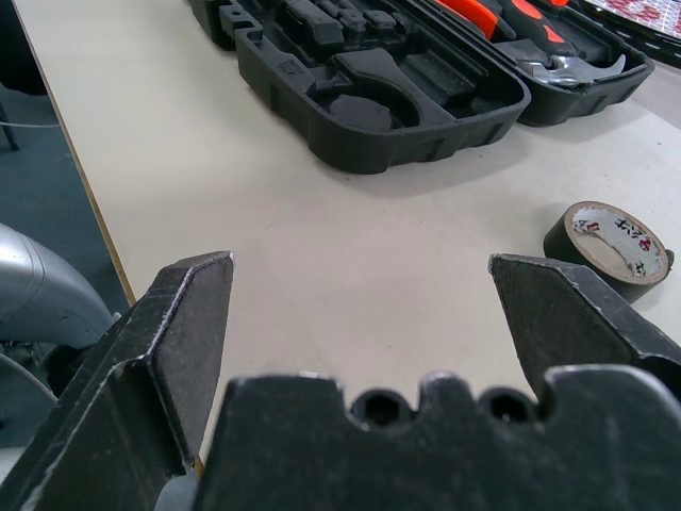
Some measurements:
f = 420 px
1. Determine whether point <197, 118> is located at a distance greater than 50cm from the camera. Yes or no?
no
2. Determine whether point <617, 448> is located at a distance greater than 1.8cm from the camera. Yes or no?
yes
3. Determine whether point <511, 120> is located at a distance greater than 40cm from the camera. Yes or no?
no
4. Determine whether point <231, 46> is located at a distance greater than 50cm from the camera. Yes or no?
no
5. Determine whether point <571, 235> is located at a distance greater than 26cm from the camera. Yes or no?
no
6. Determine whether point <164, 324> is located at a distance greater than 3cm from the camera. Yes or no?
yes
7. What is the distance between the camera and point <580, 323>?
6.9cm, roughly.
